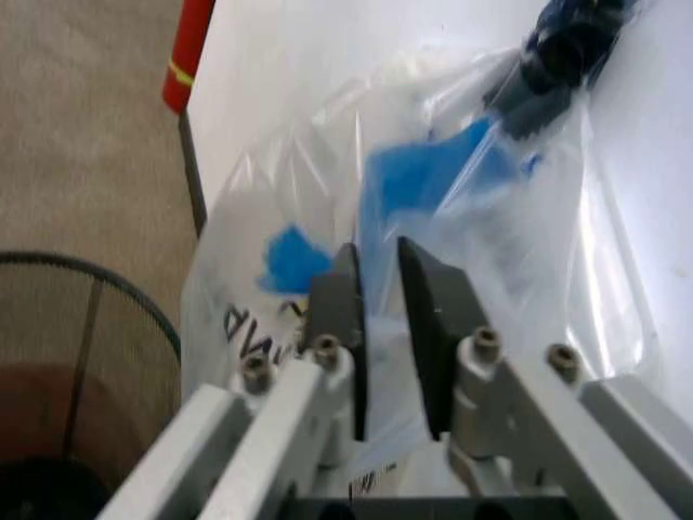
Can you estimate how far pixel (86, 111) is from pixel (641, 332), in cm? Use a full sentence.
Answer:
The distance separating pixel (641, 332) and pixel (86, 111) is roughly 103.4 cm.
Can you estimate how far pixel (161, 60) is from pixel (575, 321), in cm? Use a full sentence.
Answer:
The distance separating pixel (575, 321) and pixel (161, 60) is roughly 127.9 cm.
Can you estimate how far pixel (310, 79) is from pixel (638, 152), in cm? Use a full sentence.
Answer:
The distance separating pixel (638, 152) and pixel (310, 79) is roughly 40.8 cm.
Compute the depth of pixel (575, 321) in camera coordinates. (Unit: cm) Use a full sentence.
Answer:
Pixel (575, 321) is at a depth of 22.6 cm.
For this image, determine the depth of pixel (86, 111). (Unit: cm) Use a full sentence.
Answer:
Pixel (86, 111) sits 81.6 cm from the camera.
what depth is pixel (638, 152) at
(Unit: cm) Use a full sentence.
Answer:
Pixel (638, 152) has a depth from the camera of 23.0 cm.
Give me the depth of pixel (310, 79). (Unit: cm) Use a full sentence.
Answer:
Looking through the camera, pixel (310, 79) is about 52.1 cm away.
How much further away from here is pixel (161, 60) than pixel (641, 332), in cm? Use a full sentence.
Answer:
Compared with pixel (641, 332), pixel (161, 60) is farther from the lens by 91.8 cm.
